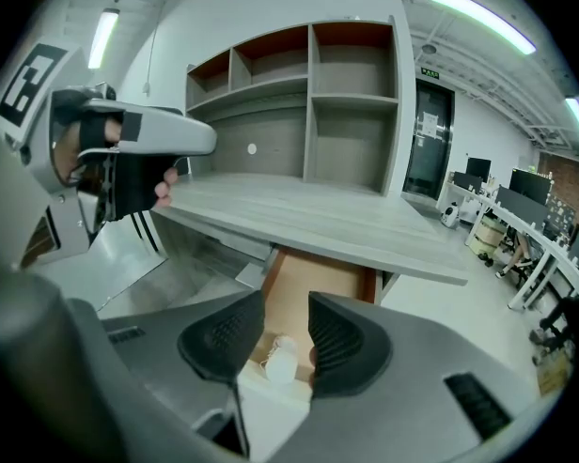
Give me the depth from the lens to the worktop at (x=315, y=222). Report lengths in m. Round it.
0.21 m
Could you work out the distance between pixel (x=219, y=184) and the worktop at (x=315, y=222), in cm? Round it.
37 cm
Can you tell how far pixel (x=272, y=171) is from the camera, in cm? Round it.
61 cm
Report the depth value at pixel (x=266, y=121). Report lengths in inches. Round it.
20 in
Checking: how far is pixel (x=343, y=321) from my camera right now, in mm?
65 mm
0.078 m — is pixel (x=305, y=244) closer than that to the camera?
no
